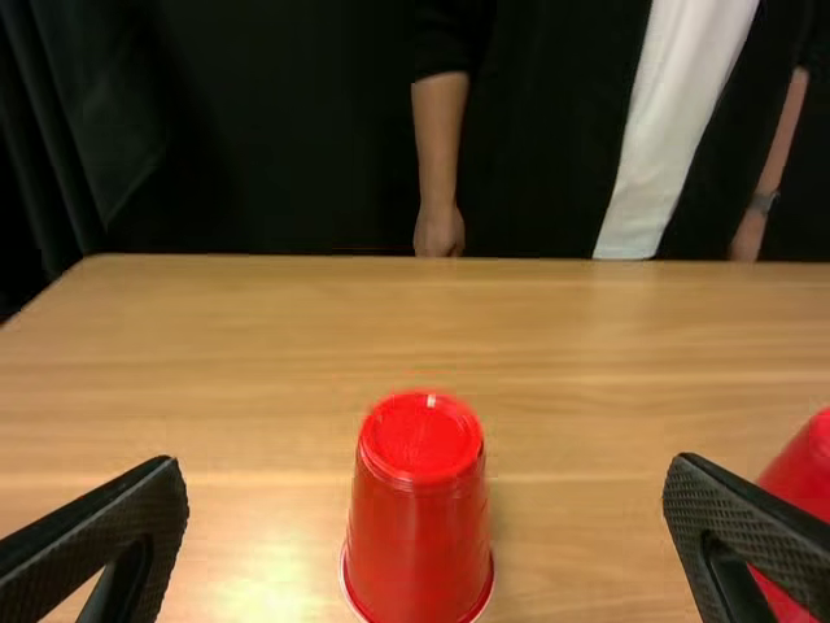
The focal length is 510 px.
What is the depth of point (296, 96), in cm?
62.5
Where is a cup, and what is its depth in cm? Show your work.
Location: (416, 565)
Edge pixels: (352, 507), (486, 507)
Size in the image = 486 - 352 = 134 px
Physical size ~ 6.9 cm
Distance from the camera = focal length * physical size / size in the image = 510 * 6.9 / 134 = 26.3 cm
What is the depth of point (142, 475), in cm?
7.3
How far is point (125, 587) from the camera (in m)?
0.066
